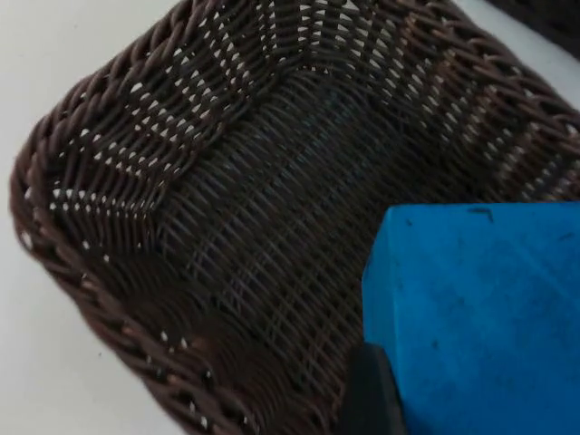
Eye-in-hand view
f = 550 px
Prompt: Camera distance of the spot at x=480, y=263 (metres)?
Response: 0.105 m

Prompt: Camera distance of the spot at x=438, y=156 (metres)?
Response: 0.266 m

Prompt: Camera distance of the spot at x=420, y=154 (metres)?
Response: 0.268 m

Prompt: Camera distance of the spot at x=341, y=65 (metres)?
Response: 0.275 m

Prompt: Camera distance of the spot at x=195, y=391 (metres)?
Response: 0.195 m

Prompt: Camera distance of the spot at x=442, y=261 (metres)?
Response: 0.105 m

